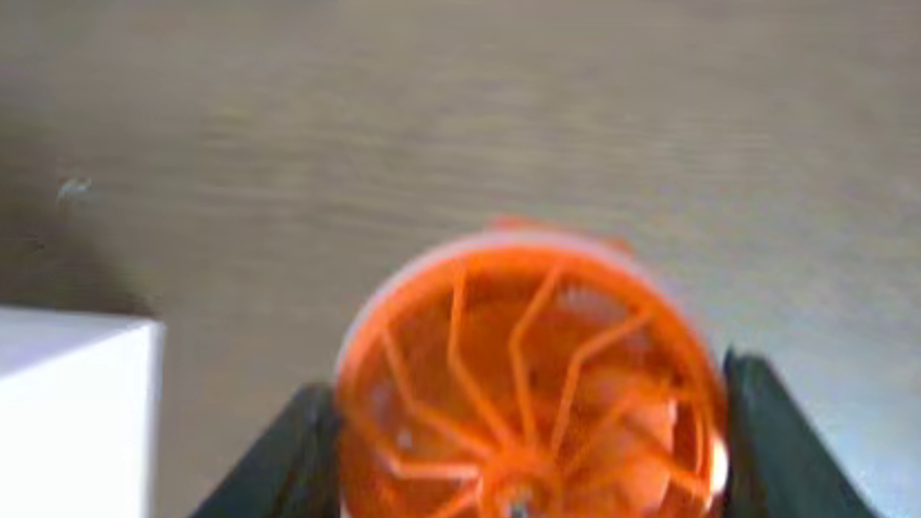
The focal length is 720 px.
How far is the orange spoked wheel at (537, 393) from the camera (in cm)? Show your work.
True size ≈ 4.6 cm
Opposite edges: (337, 393), (721, 393)
Size in pixels = 721 - 337 = 384 px
Distance = focal length * true size / size in pixels = 720 * 4.6 / 384 = 8.6 cm
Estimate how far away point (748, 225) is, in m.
0.245
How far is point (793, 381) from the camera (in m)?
0.242
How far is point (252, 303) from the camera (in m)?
0.262
